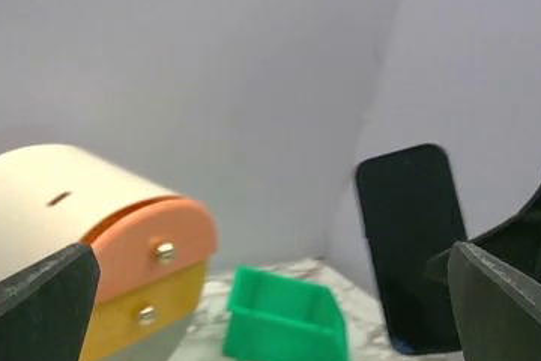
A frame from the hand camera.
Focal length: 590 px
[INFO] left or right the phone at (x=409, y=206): right
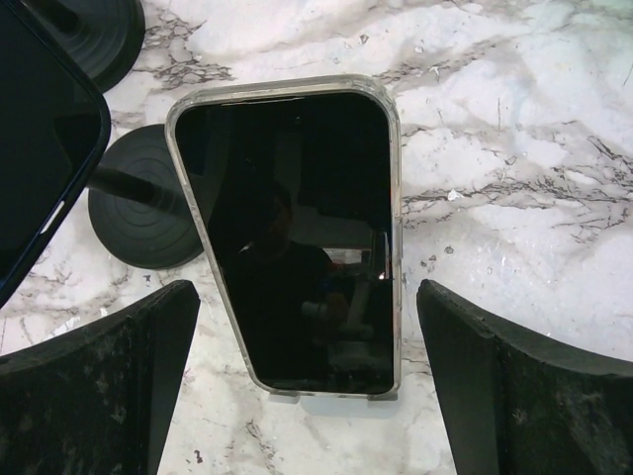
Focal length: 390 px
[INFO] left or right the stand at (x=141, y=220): left
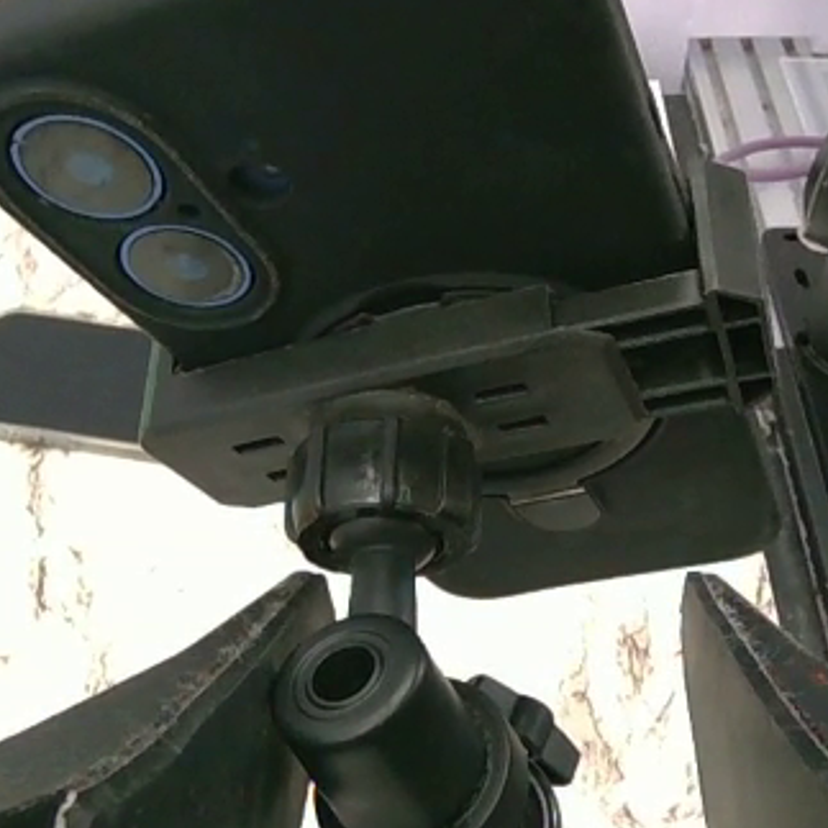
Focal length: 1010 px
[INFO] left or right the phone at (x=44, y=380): left
